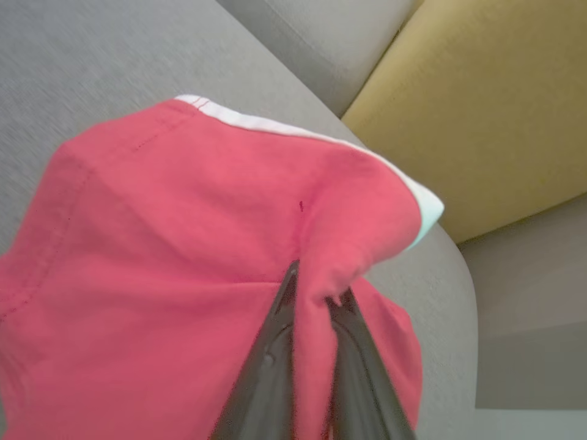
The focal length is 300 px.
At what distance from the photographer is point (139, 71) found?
23.2cm

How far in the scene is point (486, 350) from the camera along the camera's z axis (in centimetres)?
39.4

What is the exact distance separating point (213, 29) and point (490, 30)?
295mm

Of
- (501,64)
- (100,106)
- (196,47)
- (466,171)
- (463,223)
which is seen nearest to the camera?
(100,106)

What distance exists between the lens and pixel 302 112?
339 millimetres

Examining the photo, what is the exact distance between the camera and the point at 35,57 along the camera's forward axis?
19.3 centimetres

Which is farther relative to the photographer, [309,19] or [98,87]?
[309,19]

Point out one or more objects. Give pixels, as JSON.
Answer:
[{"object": "garment", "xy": [176, 214]}]

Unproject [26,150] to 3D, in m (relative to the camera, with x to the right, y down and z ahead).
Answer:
(-0.143, -0.037, 0.168)

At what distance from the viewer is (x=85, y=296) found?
12.5 cm

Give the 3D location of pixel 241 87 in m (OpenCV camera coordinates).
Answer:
(-0.048, -0.125, 0.297)

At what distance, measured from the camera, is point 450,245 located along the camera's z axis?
447 mm

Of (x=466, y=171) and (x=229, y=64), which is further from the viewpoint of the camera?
(x=466, y=171)

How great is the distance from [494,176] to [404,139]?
13.4 centimetres

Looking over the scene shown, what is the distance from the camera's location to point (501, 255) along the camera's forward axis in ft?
1.500

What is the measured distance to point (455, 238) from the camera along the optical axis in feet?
1.657

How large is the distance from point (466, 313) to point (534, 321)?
8.0 cm

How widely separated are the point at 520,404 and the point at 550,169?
387 millimetres
